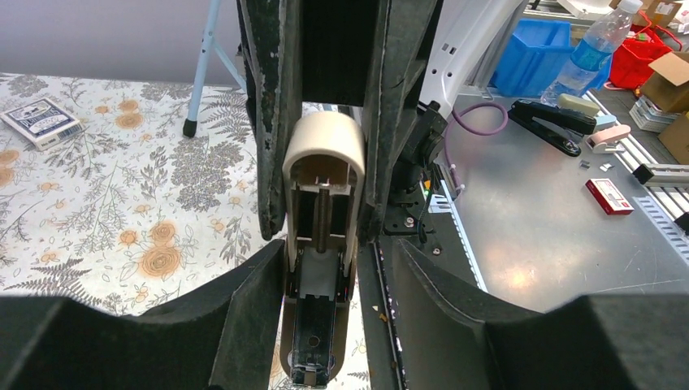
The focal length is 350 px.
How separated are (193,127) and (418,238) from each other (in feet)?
1.252

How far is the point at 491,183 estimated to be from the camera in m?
0.573

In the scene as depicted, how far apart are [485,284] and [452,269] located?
0.045 metres

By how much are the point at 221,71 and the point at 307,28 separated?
1.999 ft

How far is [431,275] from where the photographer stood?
0.100 m

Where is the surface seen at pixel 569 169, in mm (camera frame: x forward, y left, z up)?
(624, -403, 53)

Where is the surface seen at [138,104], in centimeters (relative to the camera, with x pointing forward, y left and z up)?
(58.8, 35.3, 16.0)

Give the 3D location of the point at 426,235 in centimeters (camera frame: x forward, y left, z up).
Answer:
(47.8, -10.9, -5.0)

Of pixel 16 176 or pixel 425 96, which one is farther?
pixel 16 176

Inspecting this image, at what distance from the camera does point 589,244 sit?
1.691 ft

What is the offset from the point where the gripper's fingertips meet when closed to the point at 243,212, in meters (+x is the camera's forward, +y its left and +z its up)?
(0.323, 0.137, 0.000)

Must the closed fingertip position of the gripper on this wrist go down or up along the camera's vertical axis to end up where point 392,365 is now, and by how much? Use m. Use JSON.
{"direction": "down", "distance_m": 0.158}

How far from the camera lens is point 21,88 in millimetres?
576

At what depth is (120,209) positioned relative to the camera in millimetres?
449

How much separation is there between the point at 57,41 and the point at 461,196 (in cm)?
76.1

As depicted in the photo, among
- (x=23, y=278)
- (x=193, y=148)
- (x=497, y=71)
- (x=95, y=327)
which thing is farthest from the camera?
(x=497, y=71)

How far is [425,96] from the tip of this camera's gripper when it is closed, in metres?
0.316

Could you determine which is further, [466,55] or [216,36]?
[216,36]

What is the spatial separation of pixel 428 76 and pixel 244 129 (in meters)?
0.318

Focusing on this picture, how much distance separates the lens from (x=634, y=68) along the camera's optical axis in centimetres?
241.0

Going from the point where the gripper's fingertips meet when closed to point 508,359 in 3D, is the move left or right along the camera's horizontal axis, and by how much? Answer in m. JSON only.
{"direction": "right", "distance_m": 0.026}

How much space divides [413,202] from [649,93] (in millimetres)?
2566

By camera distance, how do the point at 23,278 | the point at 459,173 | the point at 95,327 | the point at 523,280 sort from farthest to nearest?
the point at 459,173 > the point at 523,280 > the point at 23,278 > the point at 95,327

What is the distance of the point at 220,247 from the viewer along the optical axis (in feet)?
1.420

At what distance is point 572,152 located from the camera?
645 mm

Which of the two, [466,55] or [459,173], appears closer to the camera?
[466,55]

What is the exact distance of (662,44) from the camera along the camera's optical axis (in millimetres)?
2320
